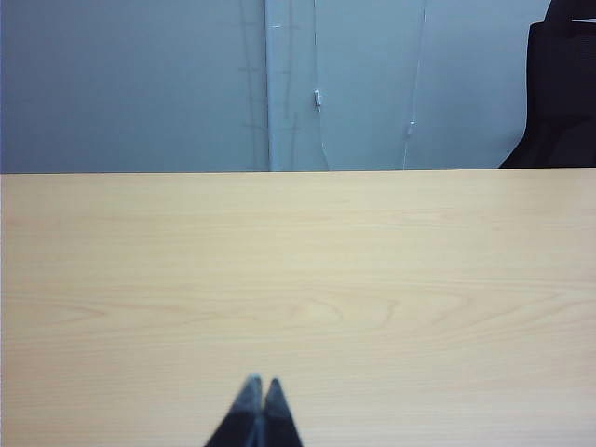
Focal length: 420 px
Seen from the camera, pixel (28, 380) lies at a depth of 32.5 centimetres.
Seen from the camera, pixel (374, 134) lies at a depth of 219.4 centimetres.
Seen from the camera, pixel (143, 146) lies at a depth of 213.0 centimetres.
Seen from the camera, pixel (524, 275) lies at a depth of 45.6 centimetres.
